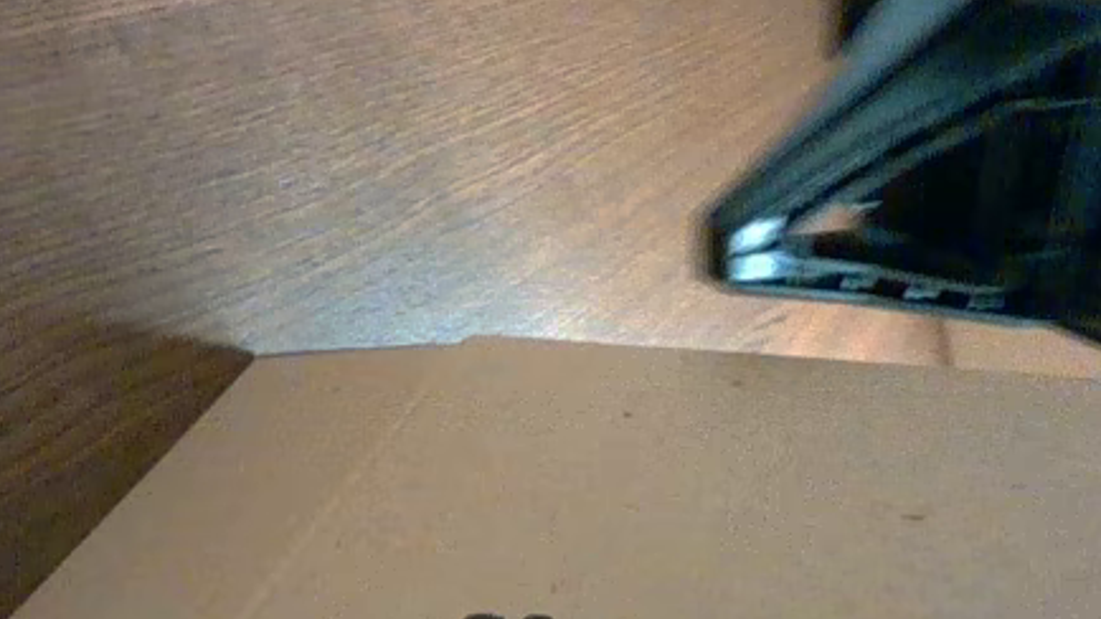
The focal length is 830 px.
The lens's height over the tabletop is 24 centimeters.
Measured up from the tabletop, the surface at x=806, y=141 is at 18 centimeters.
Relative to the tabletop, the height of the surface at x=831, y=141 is 18 centimeters.
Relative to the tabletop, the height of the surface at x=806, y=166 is 18 centimeters.
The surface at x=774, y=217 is 17 centimeters above the tabletop.
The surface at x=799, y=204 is 18 centimeters above the tabletop.
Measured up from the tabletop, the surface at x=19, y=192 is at 0 centimeters.
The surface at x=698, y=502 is 17 centimeters above the tabletop.
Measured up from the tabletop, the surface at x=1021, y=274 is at 20 centimeters.
